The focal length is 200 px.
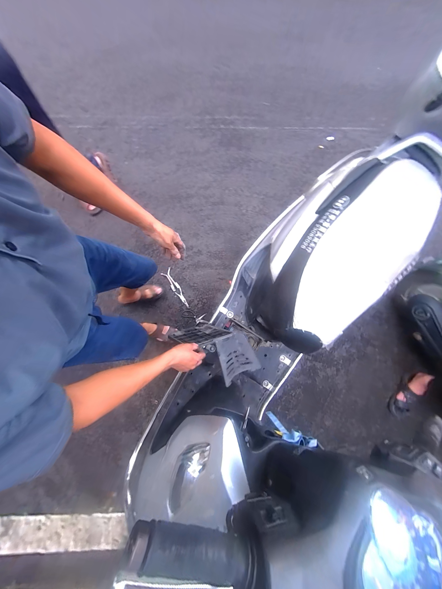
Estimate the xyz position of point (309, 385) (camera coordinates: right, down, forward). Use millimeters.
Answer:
(532, 547, 1226)

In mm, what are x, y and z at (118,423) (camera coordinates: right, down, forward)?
(-576, 729, 1149)

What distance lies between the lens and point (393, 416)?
116.2 cm

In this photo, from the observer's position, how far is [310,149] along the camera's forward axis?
1539mm

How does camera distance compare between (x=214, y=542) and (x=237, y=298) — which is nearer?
(x=214, y=542)

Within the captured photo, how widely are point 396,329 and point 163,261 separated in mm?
1544

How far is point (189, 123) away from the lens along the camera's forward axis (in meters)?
1.612

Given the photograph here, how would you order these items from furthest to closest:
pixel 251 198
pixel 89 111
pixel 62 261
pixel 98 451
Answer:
pixel 89 111 > pixel 251 198 > pixel 98 451 > pixel 62 261

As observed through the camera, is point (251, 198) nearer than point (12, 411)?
No

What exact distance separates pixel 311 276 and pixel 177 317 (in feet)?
2.882

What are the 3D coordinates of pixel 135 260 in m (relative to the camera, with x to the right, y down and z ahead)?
(-0.319, -0.128, 0.760)

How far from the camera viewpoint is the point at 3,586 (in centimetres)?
101.8

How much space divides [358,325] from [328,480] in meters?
1.214

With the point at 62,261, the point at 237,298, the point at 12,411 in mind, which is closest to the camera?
the point at 12,411

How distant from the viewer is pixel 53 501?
1.069 m

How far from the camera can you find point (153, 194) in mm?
1470

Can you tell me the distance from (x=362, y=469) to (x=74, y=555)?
1.786 meters

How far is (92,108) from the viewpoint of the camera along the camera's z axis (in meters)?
1.697

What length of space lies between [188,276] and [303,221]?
0.773 metres

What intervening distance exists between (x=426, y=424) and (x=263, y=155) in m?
1.738

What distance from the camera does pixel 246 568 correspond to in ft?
0.705

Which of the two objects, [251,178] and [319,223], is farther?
[251,178]

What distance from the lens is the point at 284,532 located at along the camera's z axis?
0.240 meters
